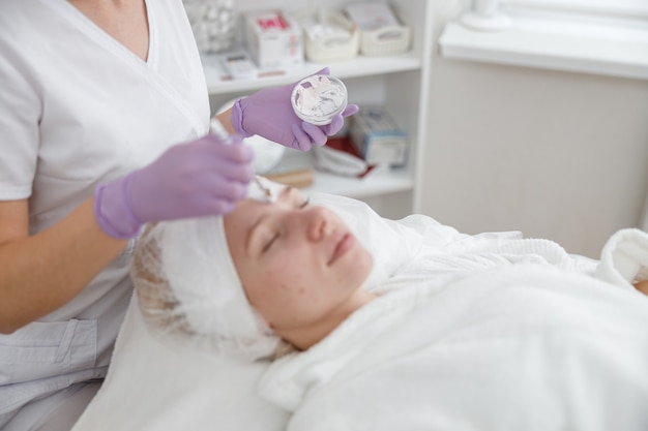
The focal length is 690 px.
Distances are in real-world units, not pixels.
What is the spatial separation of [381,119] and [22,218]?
1634 mm

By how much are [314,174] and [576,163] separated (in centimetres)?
90

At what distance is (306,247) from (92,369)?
506 mm

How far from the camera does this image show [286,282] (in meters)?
1.10

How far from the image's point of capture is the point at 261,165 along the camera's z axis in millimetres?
2223

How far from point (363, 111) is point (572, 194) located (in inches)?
31.6

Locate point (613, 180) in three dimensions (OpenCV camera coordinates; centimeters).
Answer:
(98, -12, 234)

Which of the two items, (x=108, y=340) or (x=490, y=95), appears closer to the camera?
(x=108, y=340)

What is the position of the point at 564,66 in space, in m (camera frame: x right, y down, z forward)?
(0.75, -0.46, 2.15)

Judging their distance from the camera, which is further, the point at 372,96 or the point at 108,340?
the point at 372,96

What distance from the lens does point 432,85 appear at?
2447 mm

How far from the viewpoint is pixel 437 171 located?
8.55 feet

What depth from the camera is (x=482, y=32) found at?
232 cm

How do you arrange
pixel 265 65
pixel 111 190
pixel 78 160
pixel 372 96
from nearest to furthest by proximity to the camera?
pixel 111 190
pixel 78 160
pixel 265 65
pixel 372 96

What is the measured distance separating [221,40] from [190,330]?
54.6 inches

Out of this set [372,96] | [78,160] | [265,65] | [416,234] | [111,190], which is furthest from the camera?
[372,96]

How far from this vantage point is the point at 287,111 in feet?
4.66

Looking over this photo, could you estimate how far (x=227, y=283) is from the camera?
3.53 feet

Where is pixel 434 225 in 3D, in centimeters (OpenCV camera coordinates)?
(24, 2, 151)

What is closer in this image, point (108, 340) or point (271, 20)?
point (108, 340)

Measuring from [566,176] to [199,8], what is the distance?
4.43 ft

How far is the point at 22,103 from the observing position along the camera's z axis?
1034 mm

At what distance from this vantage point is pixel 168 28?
1324mm
